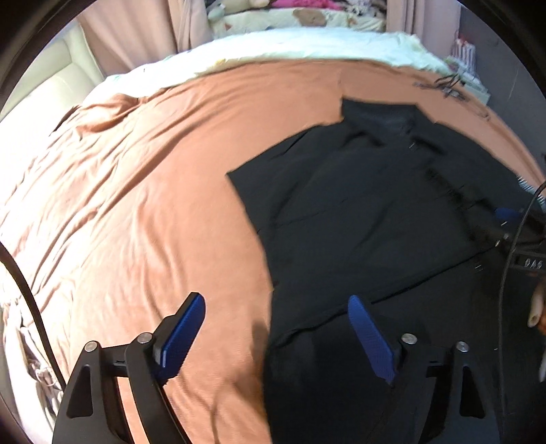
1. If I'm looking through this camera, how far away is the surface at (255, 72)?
About 429mm.
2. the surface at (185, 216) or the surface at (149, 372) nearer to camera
The surface at (149, 372).
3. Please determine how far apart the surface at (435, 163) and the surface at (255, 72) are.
About 479mm.
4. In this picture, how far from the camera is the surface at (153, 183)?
About 264mm.
